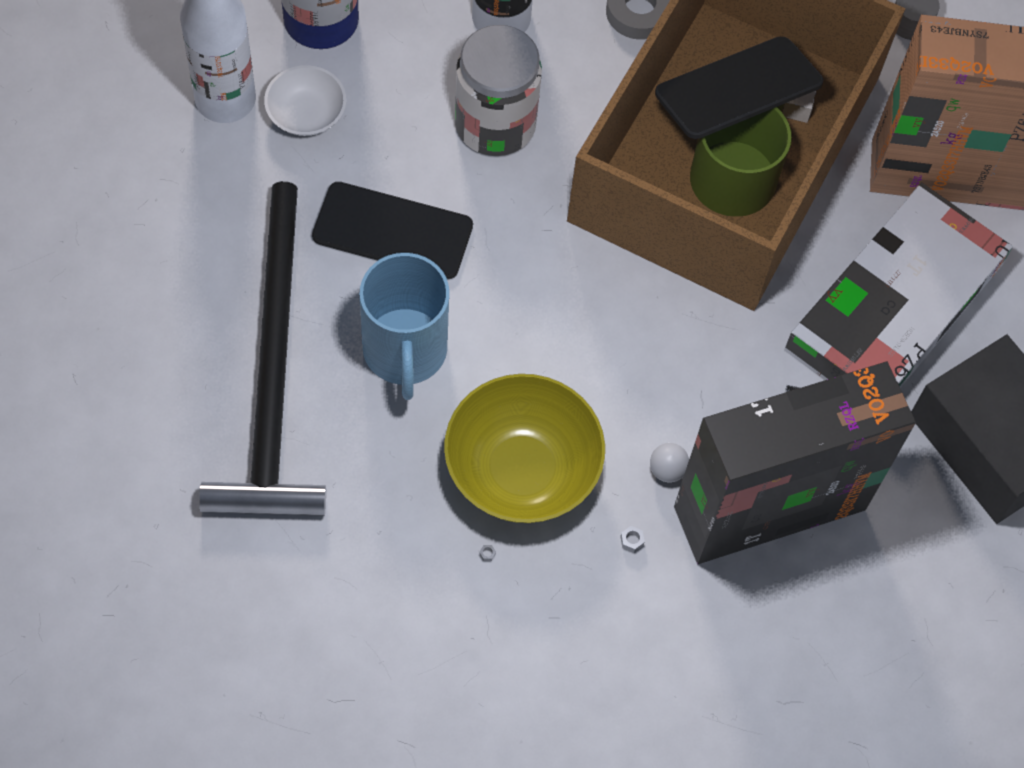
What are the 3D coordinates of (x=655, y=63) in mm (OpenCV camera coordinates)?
(139, -310, 1926)

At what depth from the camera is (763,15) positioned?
1.995 meters

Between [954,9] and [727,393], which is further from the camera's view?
[954,9]

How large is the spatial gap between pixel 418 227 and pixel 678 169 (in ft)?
0.862

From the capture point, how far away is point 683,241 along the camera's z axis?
1841mm

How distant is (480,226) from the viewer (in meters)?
1.910

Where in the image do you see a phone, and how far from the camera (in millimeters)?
[391, 227], 1896 millimeters

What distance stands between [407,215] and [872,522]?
1.717 feet

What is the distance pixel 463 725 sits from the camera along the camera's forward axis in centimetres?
170.5

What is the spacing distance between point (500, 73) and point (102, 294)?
1.394 ft

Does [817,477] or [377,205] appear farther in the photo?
[377,205]

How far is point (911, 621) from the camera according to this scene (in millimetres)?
1763

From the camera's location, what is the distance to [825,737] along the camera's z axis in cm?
171.5

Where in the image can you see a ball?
(669, 462)

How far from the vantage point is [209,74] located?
186.9 centimetres

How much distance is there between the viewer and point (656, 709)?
1719 mm

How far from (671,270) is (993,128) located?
32.4 centimetres

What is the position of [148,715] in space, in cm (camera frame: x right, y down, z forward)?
(-31.0, 28.3, 169.7)
